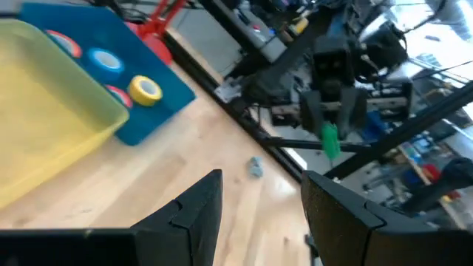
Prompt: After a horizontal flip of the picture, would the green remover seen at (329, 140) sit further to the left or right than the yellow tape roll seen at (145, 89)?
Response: left

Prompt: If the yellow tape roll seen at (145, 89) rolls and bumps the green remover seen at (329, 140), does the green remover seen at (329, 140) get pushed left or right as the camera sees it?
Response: right

